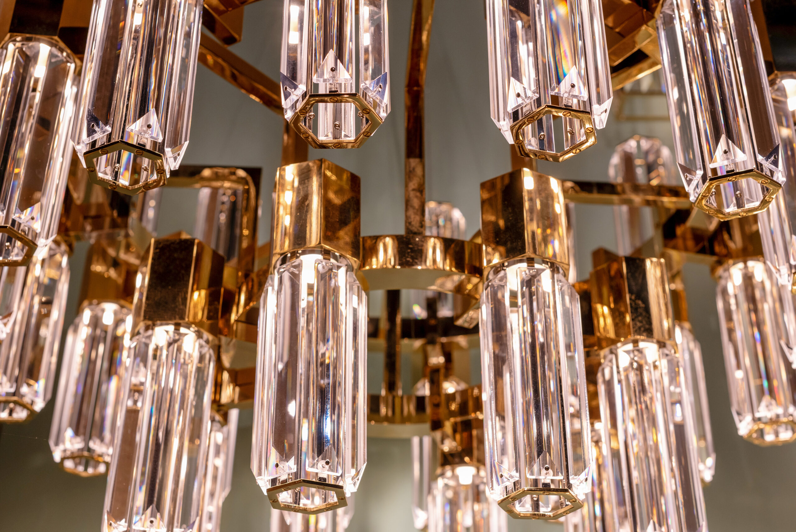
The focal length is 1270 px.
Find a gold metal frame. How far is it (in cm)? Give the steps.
Position in the image: (337, 99)
Opposite edges: (290, 120), (380, 120)
Size in pixels = 380 - 290 = 90 px
Real size ~ 6.7 cm
Distance from the camera = focal length * real size / size in pixels = 1270 * 6.7 / 90 = 94.5 cm
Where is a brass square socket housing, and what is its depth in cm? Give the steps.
Position in the image: (316, 210)
Opposite edges: (310, 161), (321, 248)
Size in pixels = sqrt((321 - 310)**2 + (248 - 161)**2) = 88 px
Real size ~ 7.5 cm
Distance from the camera = focal length * real size / size in pixels = 1270 * 7.5 / 88 = 108.2 cm
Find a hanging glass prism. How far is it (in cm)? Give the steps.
Position in the image: (91, 388)
Opposite edges: (76, 474), (105, 302)
Size in pixels = sqrt((105 - 76)**2 + (474 - 302)**2) = 174 px
Real size ~ 19.1 cm
Distance from the camera = focal length * real size / size in pixels = 1270 * 19.1 / 174 = 139.4 cm
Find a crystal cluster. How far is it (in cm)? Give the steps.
Position in the image: (311, 385)
Opposite edges: (306, 510), (316, 251)
Size in pixels = sqrt((316 - 306)**2 + (510 - 251)**2) = 259 px
Real size ~ 20.2 cm
Distance from the camera = focal length * real size / size in pixels = 1270 * 20.2 / 259 = 99.1 cm
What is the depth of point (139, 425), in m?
1.08
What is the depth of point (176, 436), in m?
1.09
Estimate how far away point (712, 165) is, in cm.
93.6
